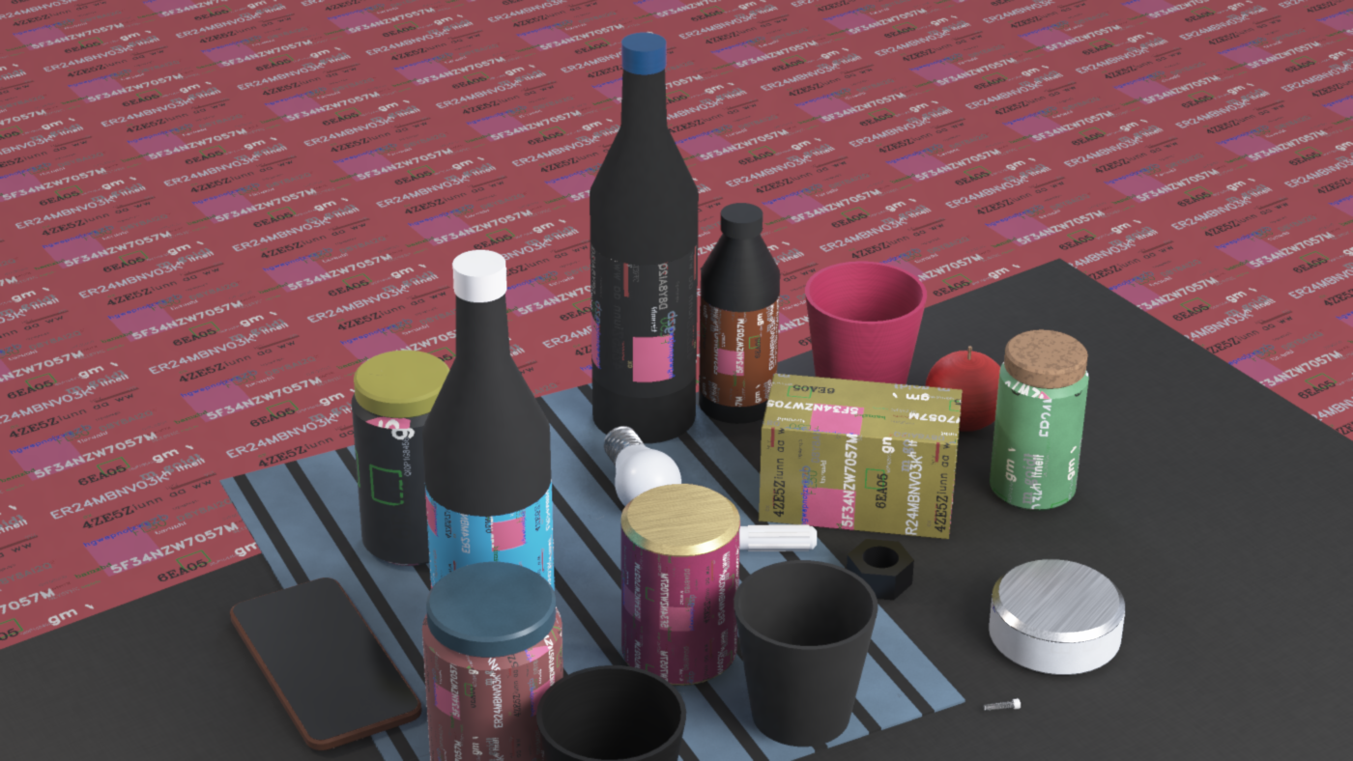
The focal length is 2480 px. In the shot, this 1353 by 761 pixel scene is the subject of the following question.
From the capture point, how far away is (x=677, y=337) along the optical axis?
1.75 metres

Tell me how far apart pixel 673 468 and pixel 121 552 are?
165.1 centimetres

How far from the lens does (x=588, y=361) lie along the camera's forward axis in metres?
3.57

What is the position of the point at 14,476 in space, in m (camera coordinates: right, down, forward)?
(-0.889, 0.129, 3.323)

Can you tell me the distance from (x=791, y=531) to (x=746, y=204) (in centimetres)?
24.6

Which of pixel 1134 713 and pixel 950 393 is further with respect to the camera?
pixel 950 393

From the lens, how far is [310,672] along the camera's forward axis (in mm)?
1561

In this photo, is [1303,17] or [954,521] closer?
[954,521]

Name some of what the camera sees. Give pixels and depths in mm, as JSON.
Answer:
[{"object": "bottle", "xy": [644, 263], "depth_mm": 1710}, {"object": "jar", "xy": [394, 451], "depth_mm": 1610}]

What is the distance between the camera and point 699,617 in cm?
153.3

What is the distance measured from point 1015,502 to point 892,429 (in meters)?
0.12

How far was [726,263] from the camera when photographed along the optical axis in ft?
5.77

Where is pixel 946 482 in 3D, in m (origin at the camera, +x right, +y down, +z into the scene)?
(0.182, 0.069, 1.672)

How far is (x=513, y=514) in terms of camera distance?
1466 millimetres

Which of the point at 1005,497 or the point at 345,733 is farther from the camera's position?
the point at 1005,497

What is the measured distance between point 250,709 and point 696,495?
309mm

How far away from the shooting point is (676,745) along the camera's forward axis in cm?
139.8

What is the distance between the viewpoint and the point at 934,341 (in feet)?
6.29
